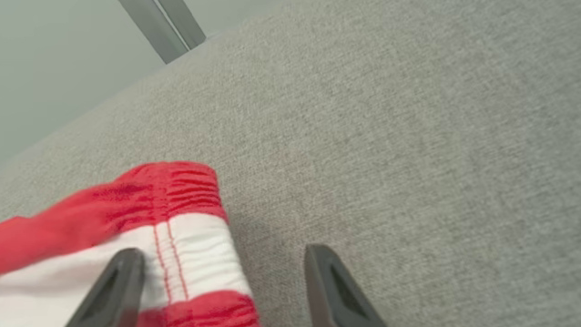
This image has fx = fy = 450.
Question: Estimate how far from the lens the spot at (43, 37) is. Round it.
Answer: 0.61 m.

Question: For the spot at (362, 117) and the spot at (205, 236), which is farther from the camera?
Answer: The spot at (362, 117).

Question: what is distance of the spot at (532, 107) to the camera
Round it.
Answer: 0.15 m.

